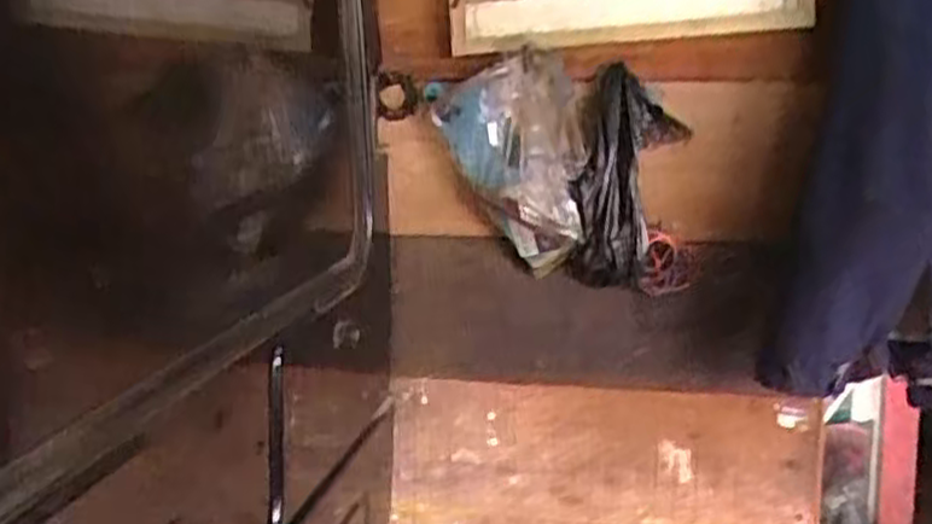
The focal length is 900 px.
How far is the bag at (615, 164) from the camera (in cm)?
105.7
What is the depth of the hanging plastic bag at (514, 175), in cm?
105.6
